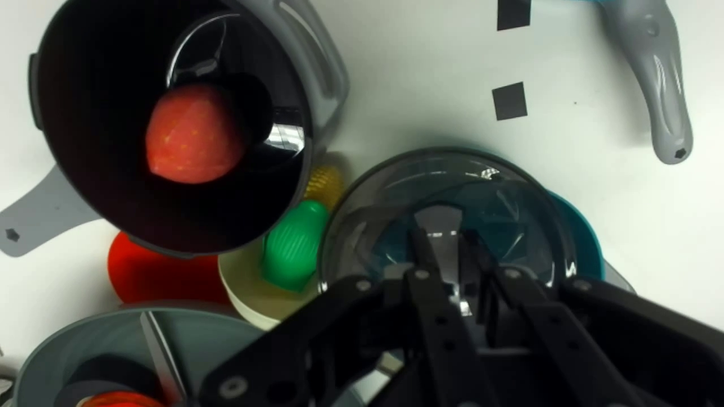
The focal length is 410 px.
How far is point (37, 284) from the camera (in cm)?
28.9
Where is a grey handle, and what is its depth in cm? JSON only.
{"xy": [642, 21], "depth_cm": 20.3}
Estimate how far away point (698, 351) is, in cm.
9.3
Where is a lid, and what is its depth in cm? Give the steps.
Pixel: (451, 193)
Endpoints: (336, 209), (573, 250)
Size in pixels = sqrt((573 - 336)^2 + (250 - 209)^2) = 241 px
Real size ≈ 10.3 cm
Distance = focal length * real size / size in pixels = 410 * 10.3 / 241 = 17.5 cm
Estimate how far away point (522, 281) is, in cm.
12.5
